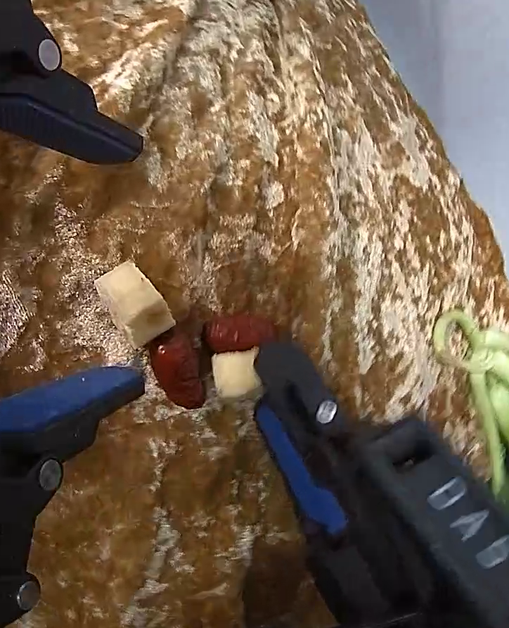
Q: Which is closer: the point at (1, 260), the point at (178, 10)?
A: the point at (1, 260)
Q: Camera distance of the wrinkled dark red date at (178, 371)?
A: 149 mm
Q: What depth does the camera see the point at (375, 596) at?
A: 120 mm
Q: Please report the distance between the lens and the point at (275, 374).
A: 136 mm
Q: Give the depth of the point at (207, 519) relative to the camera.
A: 157 mm
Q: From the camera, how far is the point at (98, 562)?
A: 132 mm
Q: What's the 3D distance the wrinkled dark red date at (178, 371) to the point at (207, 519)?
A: 62 mm
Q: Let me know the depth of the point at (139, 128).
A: 145 mm
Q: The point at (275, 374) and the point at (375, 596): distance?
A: 86 mm
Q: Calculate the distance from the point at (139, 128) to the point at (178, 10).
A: 56 mm
